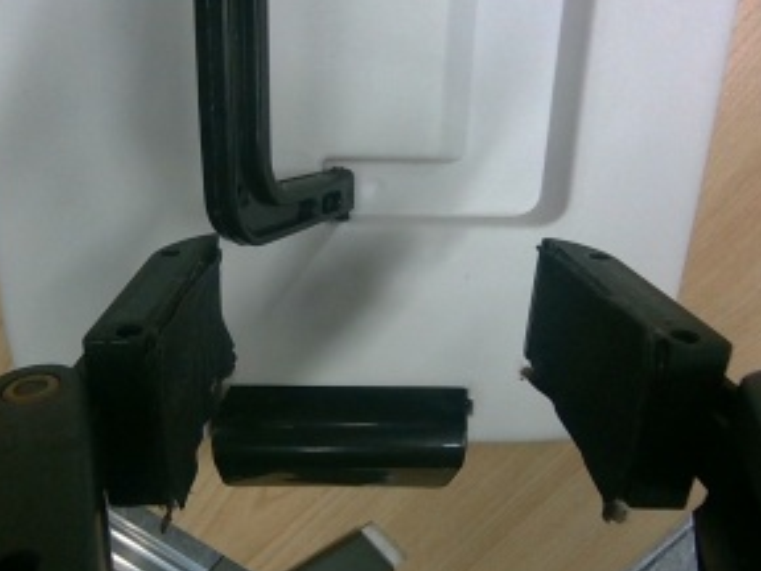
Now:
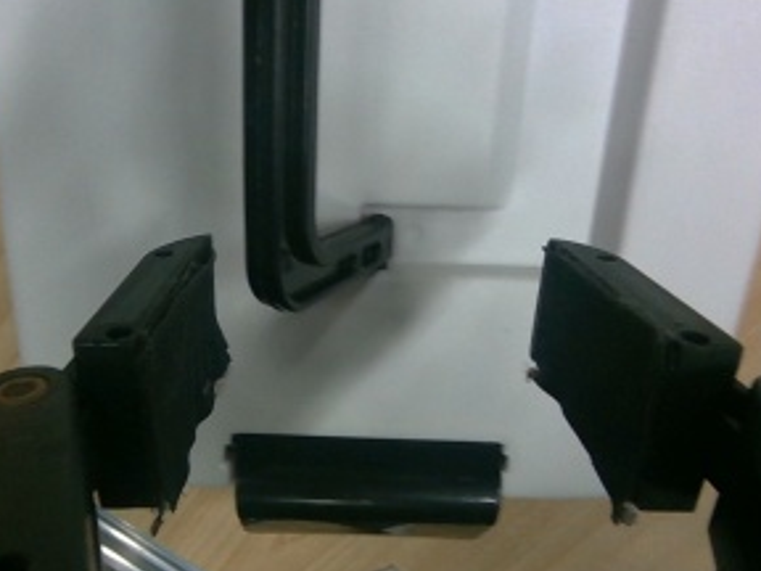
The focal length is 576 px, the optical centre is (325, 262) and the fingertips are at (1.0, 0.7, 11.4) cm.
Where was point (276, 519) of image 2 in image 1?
[254, 470]
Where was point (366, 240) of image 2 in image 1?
[327, 188]
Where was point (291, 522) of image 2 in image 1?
[270, 472]
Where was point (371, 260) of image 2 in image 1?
[332, 208]
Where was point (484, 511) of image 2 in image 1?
[453, 456]
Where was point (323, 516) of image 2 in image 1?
[301, 465]
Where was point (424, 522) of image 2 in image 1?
[397, 466]
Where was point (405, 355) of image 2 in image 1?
[373, 304]
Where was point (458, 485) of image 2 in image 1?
[428, 430]
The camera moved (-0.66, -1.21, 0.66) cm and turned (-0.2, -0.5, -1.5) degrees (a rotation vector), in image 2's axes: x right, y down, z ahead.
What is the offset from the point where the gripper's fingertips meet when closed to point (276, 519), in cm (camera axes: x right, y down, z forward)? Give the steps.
Match in image 1: (254, 470)
Lens distortion: small
Corrected for the turn = (254, 470) rotated by (0.2, 0.5, 1.5) degrees = (254, 466)
Shift in y = 466 - 519 = -53 px
Pixels from centre = 466 - 262 = 204 px
Depth = (focal length × move down - pixels from centre × move ahead) / shift = (576 × (-1.21) - 204 × 0.66) / (-53) = (-696.96 - 134.64) / (-53) = -831.6 / (-53) = 15.7 cm
Right of the camera = (x - centre x) × depth / focal length = (276 - 325) × 15.7 / 576 = -1.3 cm
Down from the camera = (y - centre y) × depth / focal length = (519 - 262) × 15.7 / 576 = 7.0 cm
From the fingertips = (right, down, depth) - fingertips = (-1.3, 7.0, 15.7) - (1.0, 0.7, 11.4) = (-2.3, 6.3, 4.3) cm
If I closed now, would that point be between the fingertips? no
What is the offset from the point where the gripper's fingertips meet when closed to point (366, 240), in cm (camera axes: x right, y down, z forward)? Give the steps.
Match in image 1: (327, 188)
Lens distortion: small
Corrected for the turn = (327, 188) rotated by (0.2, 0.5, 1.5) degrees = (334, 186)
Shift in y = 186 - 240 = -54 px
Pixels from centre = 186 - 262 = -76 px
Depth = (focal length × move down - pixels from centre × move ahead) / shift = (576 × (-1.21) - (-76) × 0.66) / (-54) = (-696.96 - (-50.16)) / (-54) = -646.8 / (-54) = 12.0 cm
Right of the camera = (x - centre x) × depth / focal length = (366 - 325) × 12.0 / 576 = 0.9 cm
Down from the camera = (y - centre y) × depth / focal length = (240 - 262) × 12.0 / 576 = -0.5 cm
From the fingertips = (right, down, depth) - fingertips = (0.9, -0.5, 12.0) - (1.0, 0.7, 11.4) = (-0.1, -1.2, 0.6) cm
If I closed now, would that point be between the fingertips? maybe
